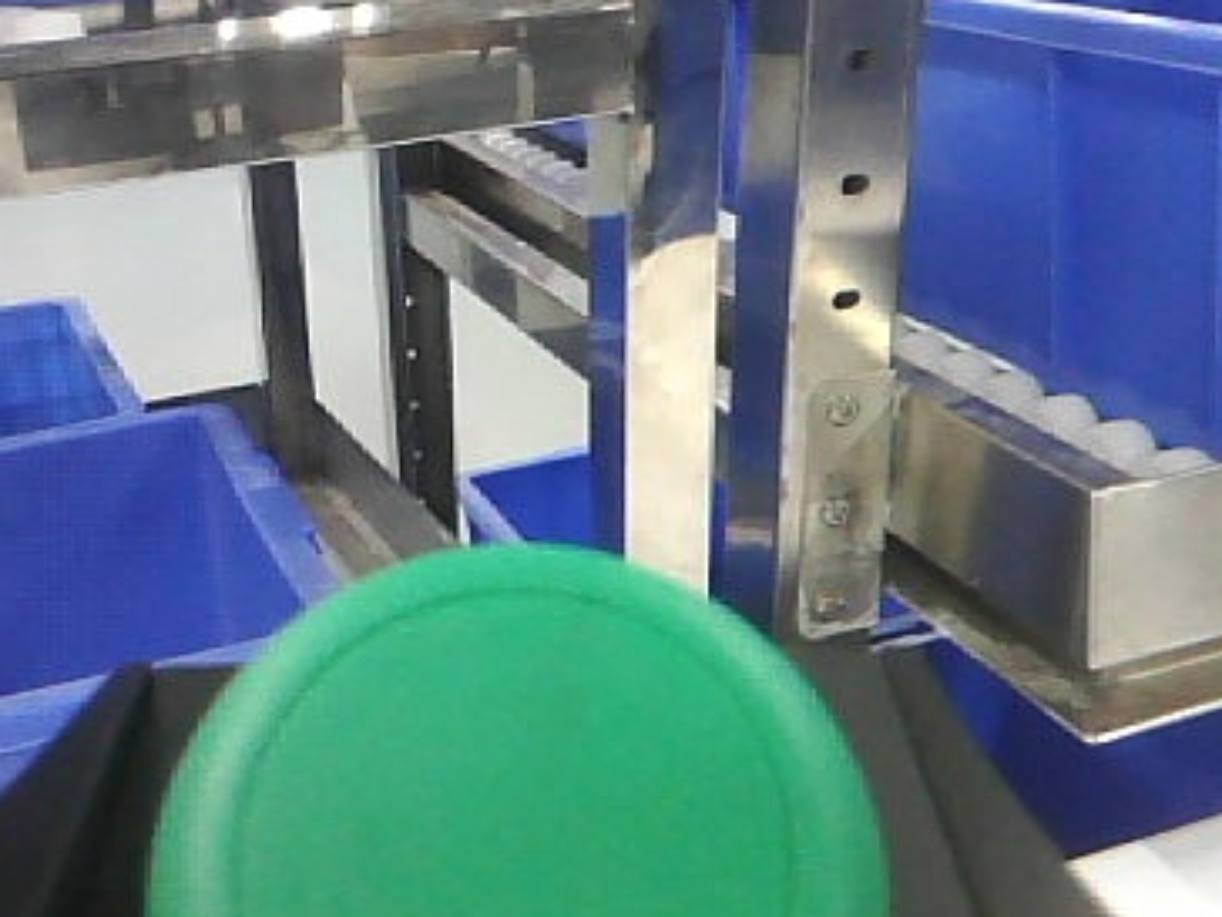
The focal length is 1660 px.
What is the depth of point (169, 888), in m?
0.081
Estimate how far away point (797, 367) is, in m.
0.665
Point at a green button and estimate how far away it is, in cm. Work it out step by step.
Location: (522, 891)
Endpoints: (152, 886), (884, 886)
Apparent span = 884 - 152 = 732 px
Actual span ≈ 3.6 cm
Distance from the camera = focal length × actual span / apparent span = 1660 × 3.6 / 732 = 8.2 cm
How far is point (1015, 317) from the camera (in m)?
0.750
